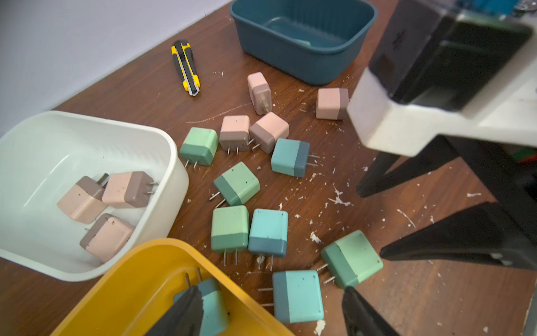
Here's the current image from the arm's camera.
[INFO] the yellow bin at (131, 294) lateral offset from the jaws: Left: 13.5 centimeters.
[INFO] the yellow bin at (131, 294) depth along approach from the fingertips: 5.6 centimeters.
